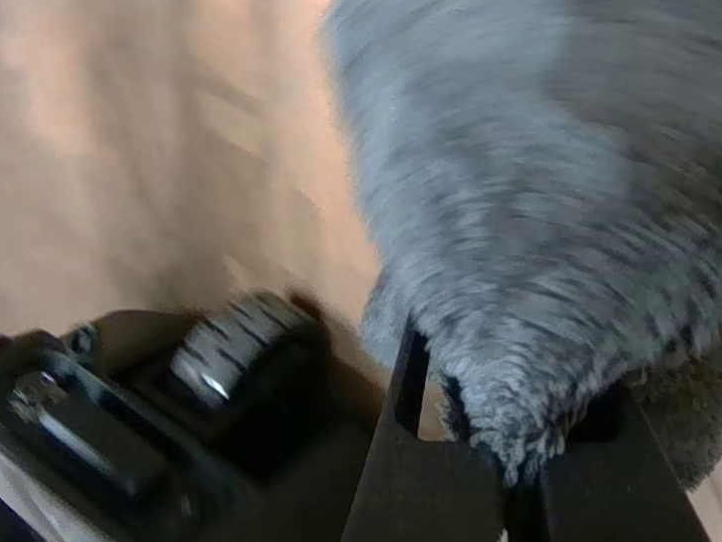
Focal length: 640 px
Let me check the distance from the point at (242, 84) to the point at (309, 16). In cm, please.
approx. 9.1 cm
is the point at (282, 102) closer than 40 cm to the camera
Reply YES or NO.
NO
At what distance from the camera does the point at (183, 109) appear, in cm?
approx. 54.7 cm
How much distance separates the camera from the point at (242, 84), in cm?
approx. 49.1 cm
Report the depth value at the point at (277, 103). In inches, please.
approx. 18.9 in
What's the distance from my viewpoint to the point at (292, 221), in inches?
approx. 21.1 in
